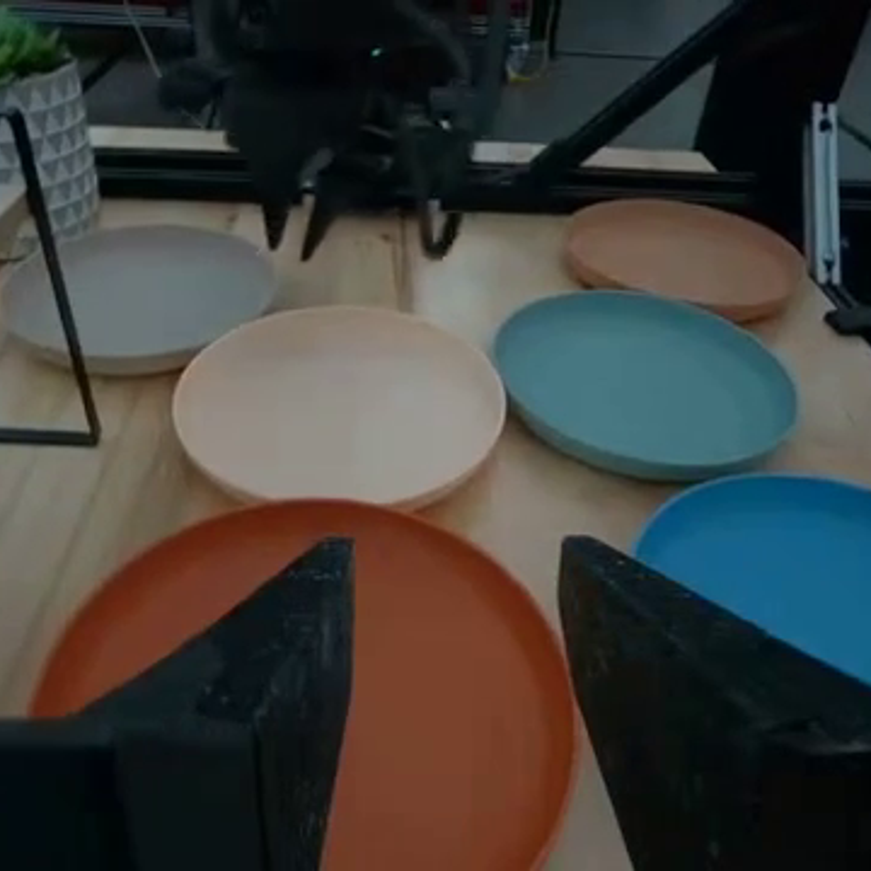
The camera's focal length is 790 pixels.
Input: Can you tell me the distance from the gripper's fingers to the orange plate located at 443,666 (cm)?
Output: 22 cm.
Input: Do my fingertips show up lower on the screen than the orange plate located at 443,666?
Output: No.
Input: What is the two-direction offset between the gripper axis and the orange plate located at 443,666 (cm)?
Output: Right 1 cm, down 14 cm.
